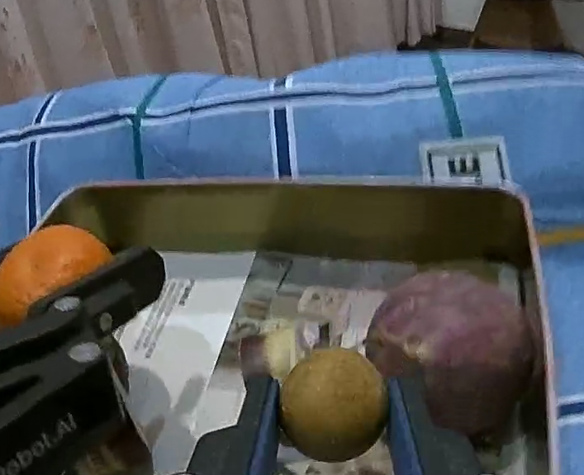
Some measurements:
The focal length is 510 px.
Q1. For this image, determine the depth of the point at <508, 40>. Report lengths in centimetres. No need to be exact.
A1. Roughly 164 centimetres.

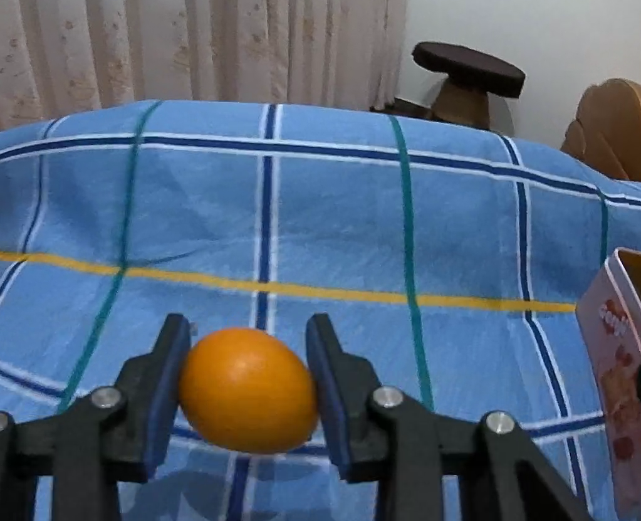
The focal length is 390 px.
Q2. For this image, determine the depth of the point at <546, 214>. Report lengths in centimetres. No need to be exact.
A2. Roughly 21 centimetres.

